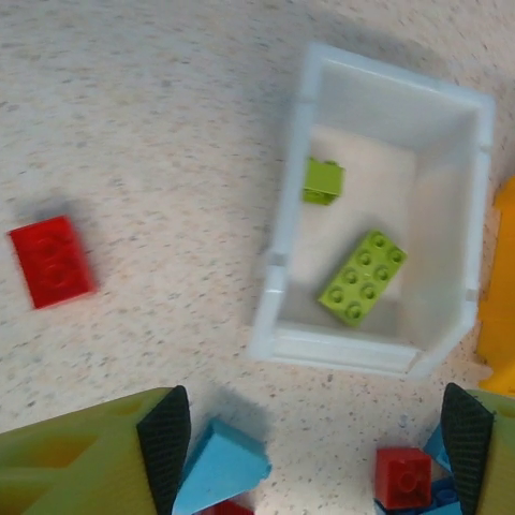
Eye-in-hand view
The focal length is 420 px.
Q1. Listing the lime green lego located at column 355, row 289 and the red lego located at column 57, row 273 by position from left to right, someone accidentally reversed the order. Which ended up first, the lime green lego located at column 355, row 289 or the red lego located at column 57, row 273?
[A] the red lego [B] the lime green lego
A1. [B] the lime green lego

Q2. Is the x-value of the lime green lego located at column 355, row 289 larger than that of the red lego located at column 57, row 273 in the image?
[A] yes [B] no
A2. [A] yes

